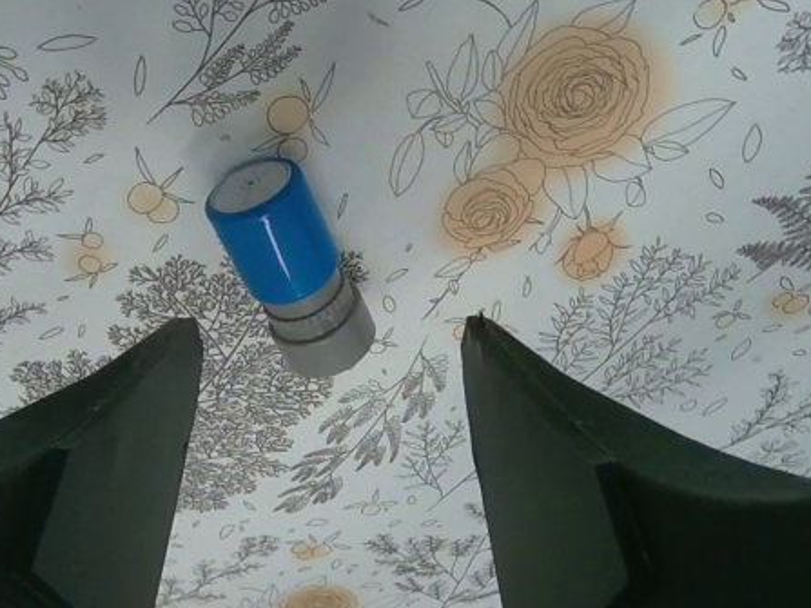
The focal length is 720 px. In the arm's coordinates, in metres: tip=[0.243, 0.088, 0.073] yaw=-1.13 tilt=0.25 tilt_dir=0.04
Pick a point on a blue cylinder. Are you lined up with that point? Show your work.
Blue cylinder: pixel (265, 216)
Spot straight below the gripper: (314, 211)
Error right in the image ≈ -0.013 m
Error up in the image ≈ 0.003 m
Image right, in the arm's axes = (cos(yaw), sin(yaw)) = (cos(-1.13), sin(-1.13)) = (0.427, -0.904)
Image up, in the arm's axes = (-sin(yaw), cos(yaw)) = (0.904, 0.427)
Move = error right × image right + error up × image up = -0.013 × (0.427, -0.904) + 0.003 × (0.904, 0.427) = (-0.003, 0.013) m
Target = tip + move = (0.243, 0.088) + (-0.003, 0.013) = (0.240, 0.101) m
Length of the move = √((-0.003)² + 0.013²) = 0.013 m
Lined up (within 0.02 m)? 0.013 < 0.02, so yes
